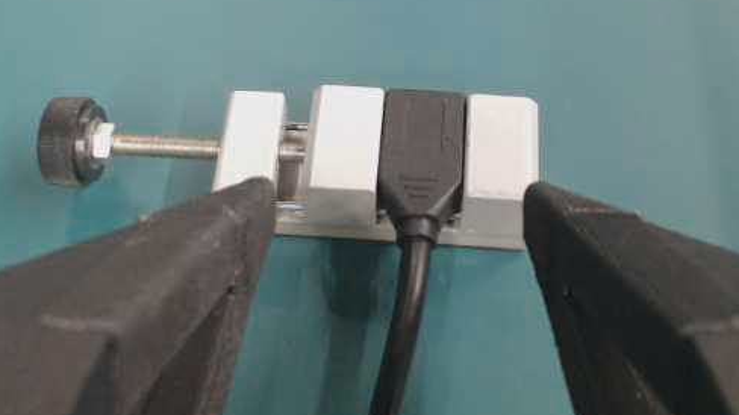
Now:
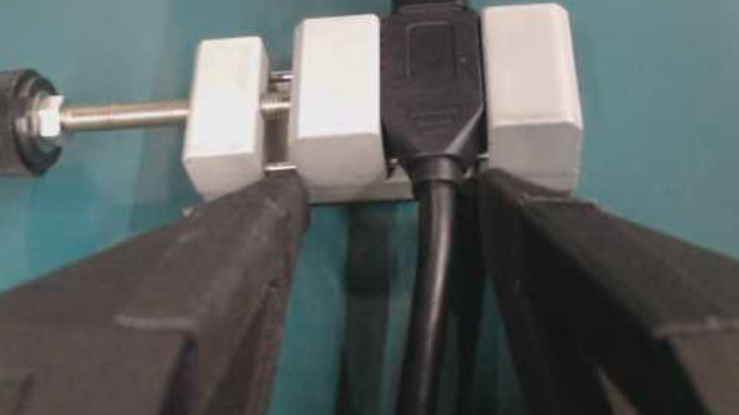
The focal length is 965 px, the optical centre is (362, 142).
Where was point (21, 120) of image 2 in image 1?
[80, 141]
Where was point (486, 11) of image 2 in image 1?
[473, 98]
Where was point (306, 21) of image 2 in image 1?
[324, 87]
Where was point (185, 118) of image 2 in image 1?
[216, 156]
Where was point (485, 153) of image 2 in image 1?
[458, 214]
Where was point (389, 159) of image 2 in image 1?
[380, 210]
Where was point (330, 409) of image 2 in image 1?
[311, 406]
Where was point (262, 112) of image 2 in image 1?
[280, 158]
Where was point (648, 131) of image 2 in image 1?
[593, 203]
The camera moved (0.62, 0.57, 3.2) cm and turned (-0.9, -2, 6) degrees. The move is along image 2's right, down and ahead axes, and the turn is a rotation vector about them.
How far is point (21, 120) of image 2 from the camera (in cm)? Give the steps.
In image 1: (80, 141)
Lens distortion: small
Without the rotation = (80, 141) rotated by (0.9, 2, -6) degrees = (117, 153)
Disparity in x = 117 − 21 = 96 px
Pixels from centre = 117 − 362 = -245 px
Depth = (focal length × move right − pixels from centre × move ahead) ÷ disparity = (965 × 0.62 − (-245) × 3.2) ÷ 96 = (598.3 − (-784)) ÷ 96 = 1382.3 ÷ 96 = 14.4 cm
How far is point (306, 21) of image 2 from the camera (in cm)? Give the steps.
In image 1: (324, 87)
Lens distortion: small
Without the rotation = (324, 87) rotated by (0.9, 2, -6) degrees = (351, 74)
Disparity in y = 74 − 21 = 53 px
Pixels from centre = 74 − 142 = -68 px
Depth = (focal length × move down − pixels from centre × move ahead) ÷ disparity = (965 × 0.57 − (-68) × 3.2) ÷ 53 = (550.05 − (-217.6)) ÷ 53 = 767.65 ÷ 53 = 14.5 cm
